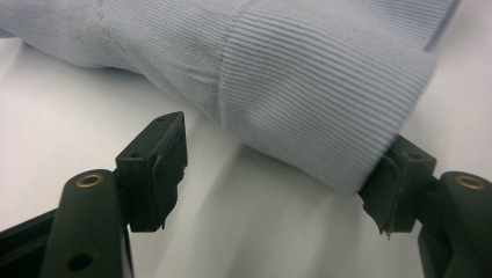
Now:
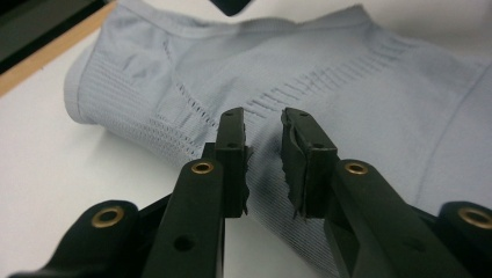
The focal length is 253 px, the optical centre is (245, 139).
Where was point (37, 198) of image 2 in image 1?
out of view
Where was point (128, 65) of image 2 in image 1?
out of view
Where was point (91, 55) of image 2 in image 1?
out of view
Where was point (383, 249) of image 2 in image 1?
on the gripper
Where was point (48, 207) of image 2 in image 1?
out of view
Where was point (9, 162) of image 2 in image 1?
out of view
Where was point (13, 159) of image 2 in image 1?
out of view
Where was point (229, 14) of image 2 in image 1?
out of view
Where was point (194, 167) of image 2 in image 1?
on the gripper
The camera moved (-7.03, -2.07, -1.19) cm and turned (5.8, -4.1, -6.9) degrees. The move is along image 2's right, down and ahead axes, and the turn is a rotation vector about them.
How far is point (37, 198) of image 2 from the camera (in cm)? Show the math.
Match in image 1: out of view, so can't triangulate
Depth ≈ 17.7 cm
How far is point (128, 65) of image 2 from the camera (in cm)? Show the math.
Match in image 1: out of view, so can't triangulate
Depth ≈ 18.0 cm
